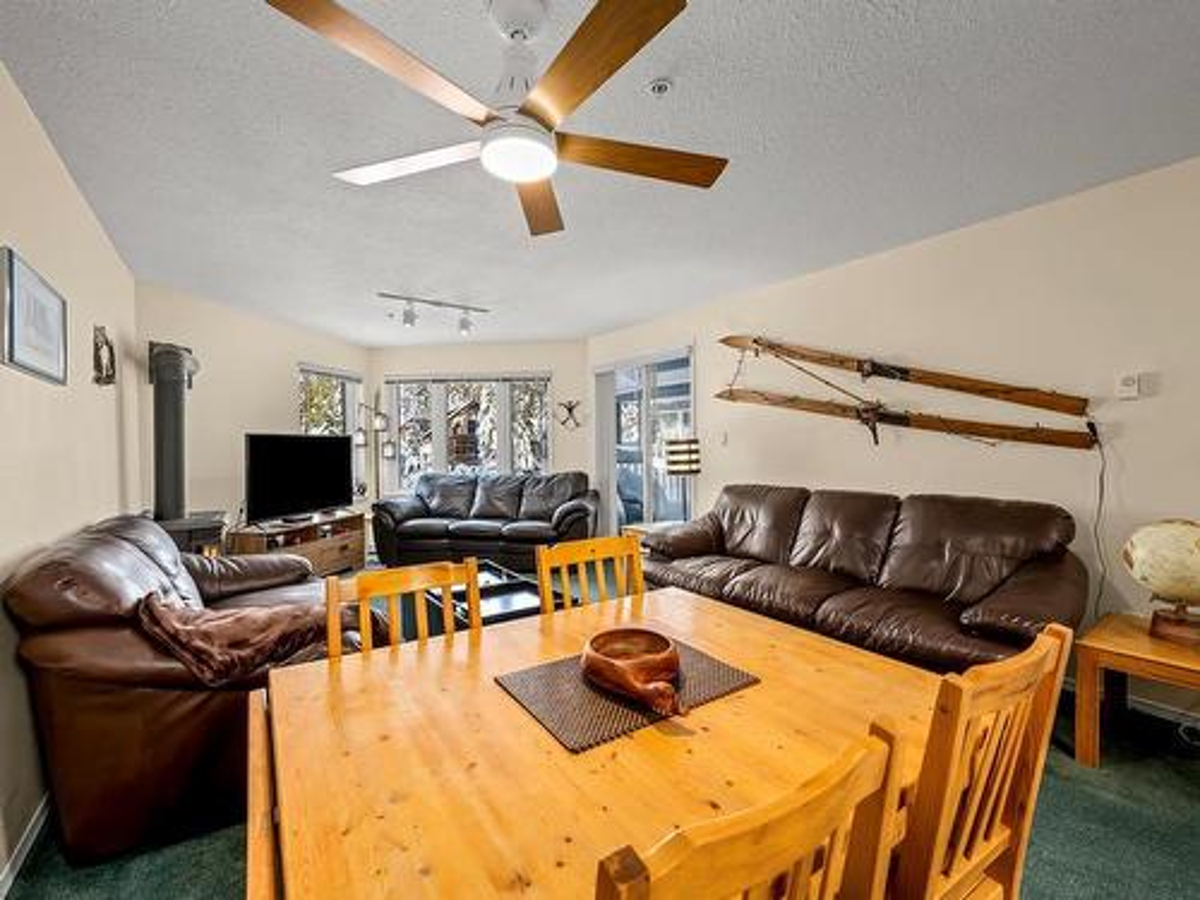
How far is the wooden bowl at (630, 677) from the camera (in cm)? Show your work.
Edges: (582, 671), (679, 671)
Real span ≈ 22.8 cm
Span in the image = 679 − 582 = 97 px
Focal length ≈ 550 px
Distance from the camera = focal length × real span ÷ span in the image = 550 × 22.8 ÷ 97 = 129.3 cm
